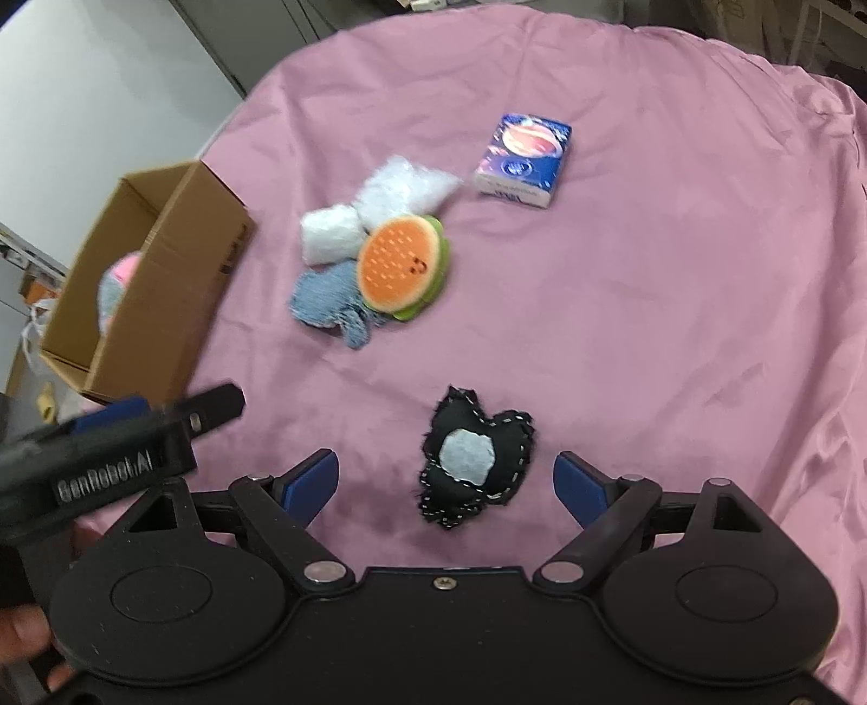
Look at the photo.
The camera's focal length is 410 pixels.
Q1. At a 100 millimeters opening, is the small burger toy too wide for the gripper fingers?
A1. no

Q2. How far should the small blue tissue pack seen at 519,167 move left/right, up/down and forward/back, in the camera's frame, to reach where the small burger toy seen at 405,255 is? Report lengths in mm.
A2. 68 to the left, then 64 down, then 17 back

